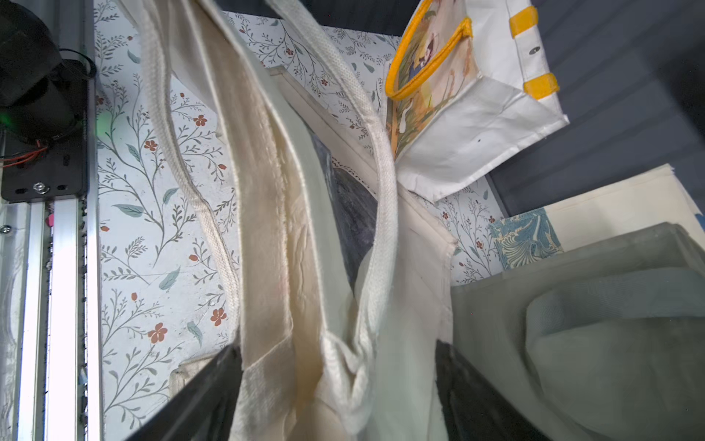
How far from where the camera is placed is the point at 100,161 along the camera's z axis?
1.060 feet

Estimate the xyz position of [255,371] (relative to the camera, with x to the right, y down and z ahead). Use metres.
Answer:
(-0.031, 0.051, 0.087)

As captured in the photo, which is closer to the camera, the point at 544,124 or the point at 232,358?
the point at 232,358

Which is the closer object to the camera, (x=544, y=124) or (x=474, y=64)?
(x=474, y=64)

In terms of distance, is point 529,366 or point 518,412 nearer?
point 518,412

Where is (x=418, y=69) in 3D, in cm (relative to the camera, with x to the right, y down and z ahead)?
(13.3, -23.6, 42.6)

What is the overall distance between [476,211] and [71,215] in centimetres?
66.2

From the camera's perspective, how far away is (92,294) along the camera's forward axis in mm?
277

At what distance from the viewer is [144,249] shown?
1.011 feet

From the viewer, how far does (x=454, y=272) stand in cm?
46.0

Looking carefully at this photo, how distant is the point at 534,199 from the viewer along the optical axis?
54.3 centimetres

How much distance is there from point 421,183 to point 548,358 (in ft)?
0.934

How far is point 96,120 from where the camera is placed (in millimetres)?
338

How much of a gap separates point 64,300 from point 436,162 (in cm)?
50.3

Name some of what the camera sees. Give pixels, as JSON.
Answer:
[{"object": "cream canvas bag", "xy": [267, 236]}]

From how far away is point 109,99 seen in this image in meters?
0.354

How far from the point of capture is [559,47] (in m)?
0.461

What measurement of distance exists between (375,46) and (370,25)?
4.44 inches
